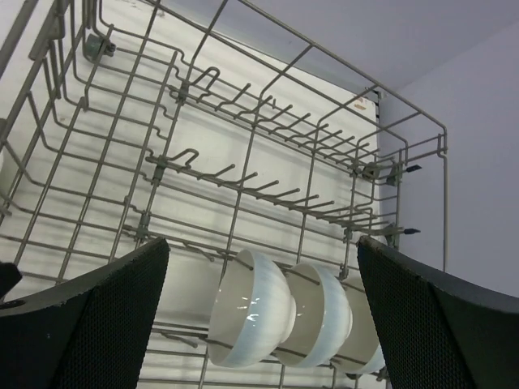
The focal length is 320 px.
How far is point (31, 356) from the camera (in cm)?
6.4
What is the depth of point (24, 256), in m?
0.319
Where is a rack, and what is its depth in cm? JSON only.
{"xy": [112, 145], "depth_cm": 37.5}
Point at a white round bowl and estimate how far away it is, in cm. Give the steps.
Position in the image: (327, 326)
Edge pixels: (310, 366), (322, 267)
Size in the image = √((322 − 310)² + (366 − 267)²) = 100 px
Actual size ≈ 10.6 cm
Distance = focal length × actual size / size in the image = 320 × 10.6 / 100 = 33.9 cm
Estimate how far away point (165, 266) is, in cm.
15.0
